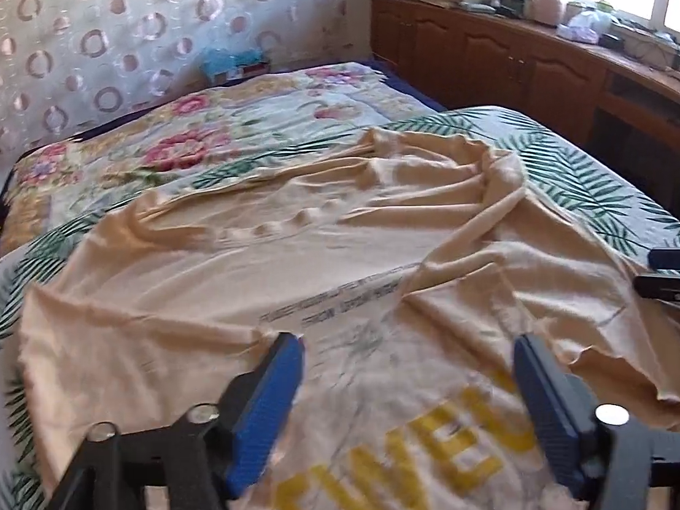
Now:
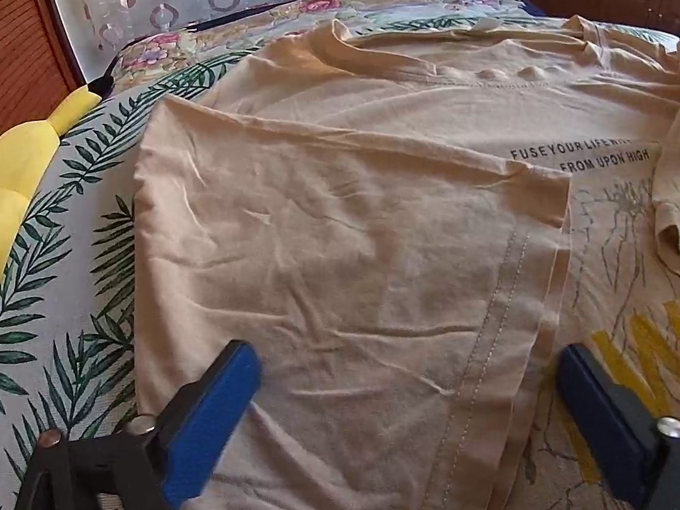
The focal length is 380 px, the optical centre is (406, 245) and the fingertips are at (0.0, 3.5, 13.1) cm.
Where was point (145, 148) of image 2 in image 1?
[23, 333]
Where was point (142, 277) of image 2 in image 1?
[36, 438]
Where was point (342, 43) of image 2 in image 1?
[147, 221]
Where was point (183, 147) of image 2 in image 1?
[47, 330]
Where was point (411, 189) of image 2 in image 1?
[184, 363]
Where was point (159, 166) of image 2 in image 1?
[33, 348]
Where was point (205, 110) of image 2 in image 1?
[57, 298]
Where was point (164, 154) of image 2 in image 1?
[36, 338]
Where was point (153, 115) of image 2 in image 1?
[25, 299]
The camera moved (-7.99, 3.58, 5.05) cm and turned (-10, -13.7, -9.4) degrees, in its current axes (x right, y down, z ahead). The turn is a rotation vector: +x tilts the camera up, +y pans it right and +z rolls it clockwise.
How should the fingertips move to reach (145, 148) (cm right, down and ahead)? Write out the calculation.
Match in image 1: (23, 333)
Lens distortion: too large to triangulate
Depth ≈ 14.8 cm
Right of the camera ≈ -12.7 cm
Down from the camera ≈ -4.7 cm
Offset = (right, down, depth) − fingertips = (-12.7, -4.7, 14.8) − (0.0, 3.5, 13.1) = (-12.7, -8.2, 1.7) cm
Would the fingertips close on that exact spot? no
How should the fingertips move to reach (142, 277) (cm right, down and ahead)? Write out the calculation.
Match in image 1: (36, 438)
Lens distortion: too large to triangulate
Depth ≈ 11.3 cm
Right of the camera ≈ -9.6 cm
Down from the camera ≈ 1.2 cm
Offset = (right, down, depth) − fingertips = (-9.6, 1.2, 11.3) − (0.0, 3.5, 13.1) = (-9.6, -2.3, -1.8) cm
Would the fingertips close on that exact spot? no
